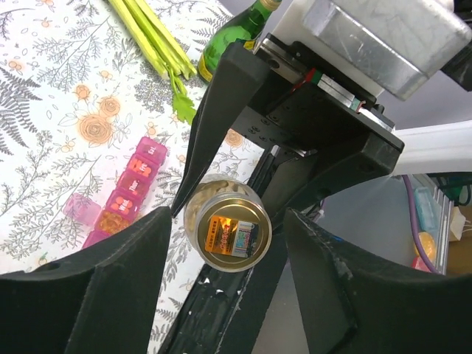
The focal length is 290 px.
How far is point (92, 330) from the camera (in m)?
0.07
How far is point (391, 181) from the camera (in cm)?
71.3
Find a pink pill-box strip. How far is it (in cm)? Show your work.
Position in the image: (123, 204)
Opposite edges: (113, 191), (140, 205)
Apparent size = √((140 − 113)² + (205 − 191)²) = 30 px
Actual size ≈ 3.9 cm
Depth = focal length × actual size ÷ apparent size = 290 × 3.9 ÷ 30 = 37.7 cm
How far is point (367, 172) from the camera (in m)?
0.14
